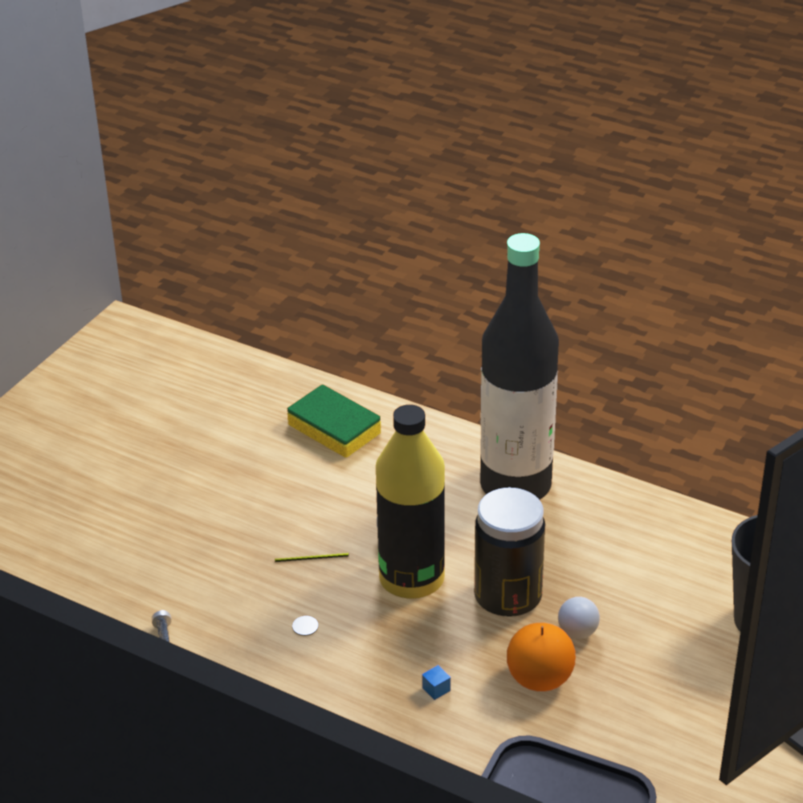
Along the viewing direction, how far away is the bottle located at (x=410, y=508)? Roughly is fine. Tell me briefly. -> I'd say 1.7 m.
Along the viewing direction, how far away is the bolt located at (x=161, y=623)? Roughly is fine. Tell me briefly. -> I'd say 1.7 m.
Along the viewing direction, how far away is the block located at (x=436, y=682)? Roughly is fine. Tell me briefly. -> I'd say 1.6 m.
